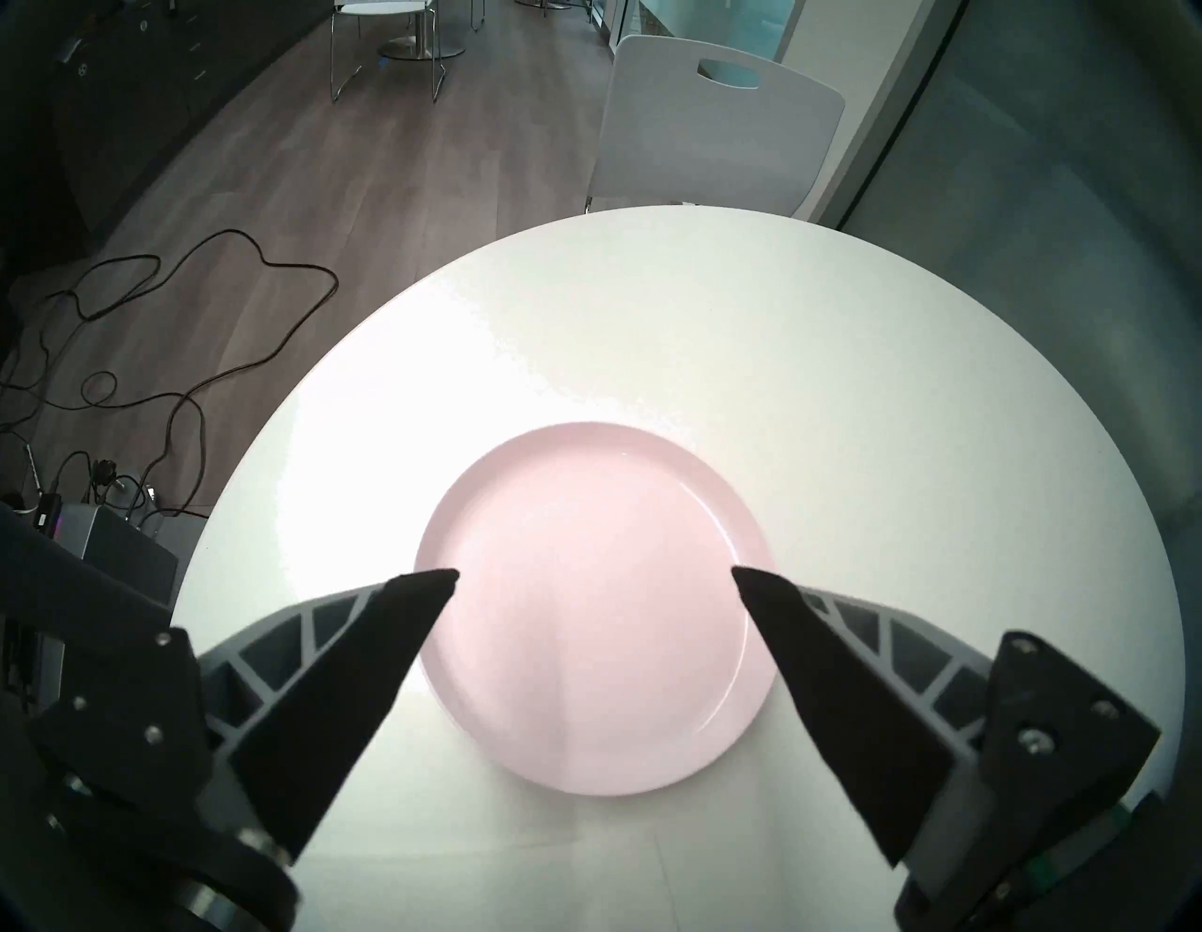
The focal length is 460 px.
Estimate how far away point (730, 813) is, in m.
0.192
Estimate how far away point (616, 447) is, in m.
0.287
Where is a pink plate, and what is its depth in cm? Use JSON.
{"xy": [594, 648], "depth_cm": 22.3}
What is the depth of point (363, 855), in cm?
15.8
